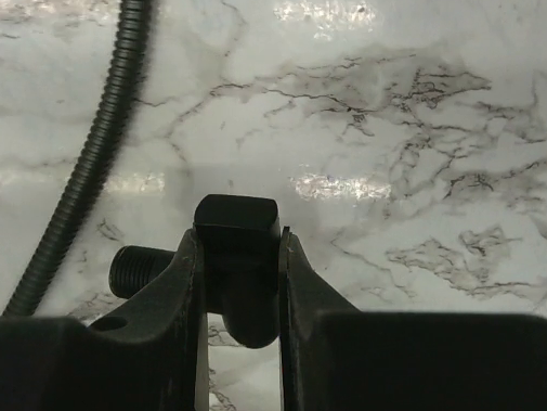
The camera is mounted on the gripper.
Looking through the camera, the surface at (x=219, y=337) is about 0.242 m away.
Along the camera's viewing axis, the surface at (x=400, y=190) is 0.222 m out.
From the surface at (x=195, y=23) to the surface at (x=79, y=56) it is 0.055 m.
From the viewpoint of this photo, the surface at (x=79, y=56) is 0.188 m away.
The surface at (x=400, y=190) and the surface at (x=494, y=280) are 0.082 m apart.
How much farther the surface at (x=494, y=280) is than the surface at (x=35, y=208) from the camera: 0.036 m.
